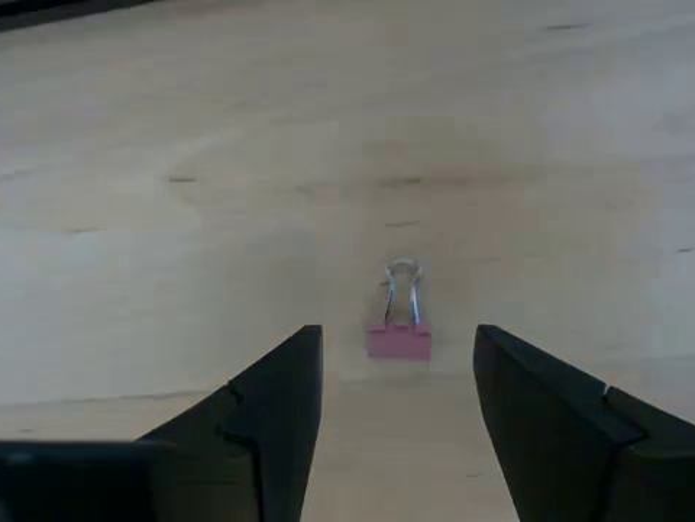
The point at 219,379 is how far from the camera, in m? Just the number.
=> 0.125
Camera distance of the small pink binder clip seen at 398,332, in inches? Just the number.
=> 4.7
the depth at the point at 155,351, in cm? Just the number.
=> 12.5
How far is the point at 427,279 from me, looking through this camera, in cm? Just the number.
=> 11.5
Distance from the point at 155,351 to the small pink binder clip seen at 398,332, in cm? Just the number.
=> 6.5
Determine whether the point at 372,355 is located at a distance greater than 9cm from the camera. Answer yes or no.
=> Yes.
